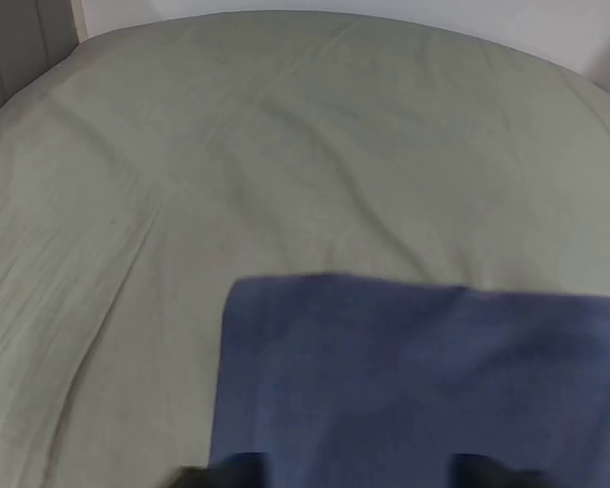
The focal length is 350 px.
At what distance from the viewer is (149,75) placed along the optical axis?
427mm

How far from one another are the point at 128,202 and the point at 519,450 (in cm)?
29.1

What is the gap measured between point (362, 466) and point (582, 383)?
136mm

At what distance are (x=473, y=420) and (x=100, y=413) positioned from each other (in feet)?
0.598

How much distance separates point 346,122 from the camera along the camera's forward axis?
31.6 centimetres

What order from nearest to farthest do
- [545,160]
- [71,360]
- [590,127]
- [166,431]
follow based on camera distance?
[166,431], [71,360], [545,160], [590,127]

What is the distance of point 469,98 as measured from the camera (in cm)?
39.3

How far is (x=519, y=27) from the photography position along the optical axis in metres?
0.686

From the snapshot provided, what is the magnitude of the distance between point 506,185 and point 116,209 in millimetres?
311

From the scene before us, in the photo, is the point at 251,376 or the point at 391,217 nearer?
the point at 251,376

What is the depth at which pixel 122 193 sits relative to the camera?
24.8 cm

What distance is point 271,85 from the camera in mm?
377

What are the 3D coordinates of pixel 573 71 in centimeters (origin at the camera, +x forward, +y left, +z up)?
(69.8, -69.6, 52.2)

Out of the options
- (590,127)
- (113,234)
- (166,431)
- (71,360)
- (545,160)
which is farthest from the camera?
(590,127)

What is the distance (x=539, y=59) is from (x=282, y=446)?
0.999 metres

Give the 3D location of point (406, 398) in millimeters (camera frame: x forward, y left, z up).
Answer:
(144, -46, -71)

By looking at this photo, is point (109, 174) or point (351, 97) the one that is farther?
point (351, 97)

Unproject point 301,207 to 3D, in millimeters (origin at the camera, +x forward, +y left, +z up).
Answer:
(233, 3, 25)

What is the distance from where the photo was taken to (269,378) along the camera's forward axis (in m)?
0.153

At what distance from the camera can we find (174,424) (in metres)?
0.139

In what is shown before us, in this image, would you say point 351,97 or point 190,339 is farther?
point 351,97

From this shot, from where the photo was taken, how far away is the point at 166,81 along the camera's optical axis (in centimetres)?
40.3

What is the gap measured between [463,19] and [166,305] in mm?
921
